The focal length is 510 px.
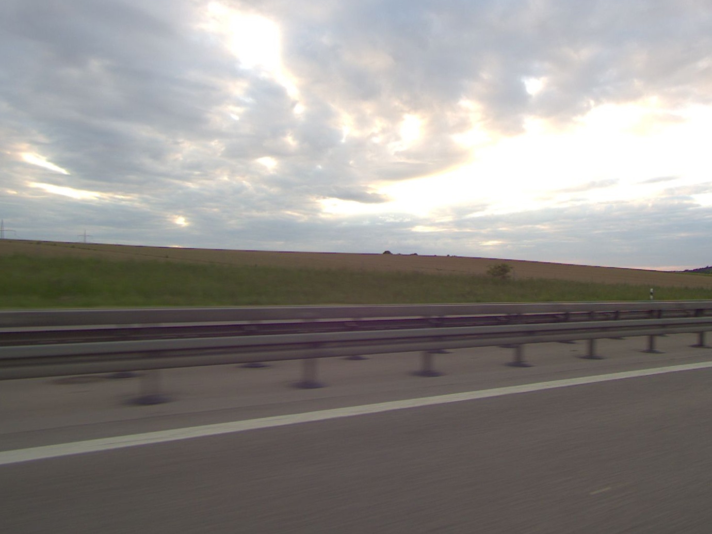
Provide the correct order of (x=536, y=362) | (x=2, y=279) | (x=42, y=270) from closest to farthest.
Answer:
(x=536, y=362)
(x=2, y=279)
(x=42, y=270)

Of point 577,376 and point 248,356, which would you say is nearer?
point 248,356

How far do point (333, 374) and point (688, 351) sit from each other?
803 cm

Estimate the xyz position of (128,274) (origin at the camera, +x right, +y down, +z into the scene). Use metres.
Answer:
(-11.79, 0.38, 27.29)

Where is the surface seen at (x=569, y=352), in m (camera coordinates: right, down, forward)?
(4.50, 1.72, 10.40)

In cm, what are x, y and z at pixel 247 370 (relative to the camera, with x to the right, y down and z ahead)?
(-174, 161, 836)

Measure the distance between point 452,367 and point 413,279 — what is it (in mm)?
27576

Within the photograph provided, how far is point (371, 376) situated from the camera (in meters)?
7.56

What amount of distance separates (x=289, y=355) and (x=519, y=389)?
9.87ft

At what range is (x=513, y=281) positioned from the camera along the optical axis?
3965cm

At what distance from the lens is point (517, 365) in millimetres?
8624

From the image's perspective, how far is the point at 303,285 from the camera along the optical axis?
29389 mm

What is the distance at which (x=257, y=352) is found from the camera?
20.7 ft

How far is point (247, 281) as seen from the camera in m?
28.5

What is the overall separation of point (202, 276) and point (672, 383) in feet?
83.4

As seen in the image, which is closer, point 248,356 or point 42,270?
point 248,356

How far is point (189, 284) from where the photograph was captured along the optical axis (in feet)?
84.6

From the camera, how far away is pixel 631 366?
844 cm

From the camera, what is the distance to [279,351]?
253 inches

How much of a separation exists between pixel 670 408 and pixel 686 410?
0.16 m

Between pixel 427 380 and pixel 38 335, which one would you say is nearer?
pixel 427 380

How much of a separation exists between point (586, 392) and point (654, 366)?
9.49ft

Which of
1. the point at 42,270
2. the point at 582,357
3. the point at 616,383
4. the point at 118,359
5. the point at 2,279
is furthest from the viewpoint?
the point at 42,270
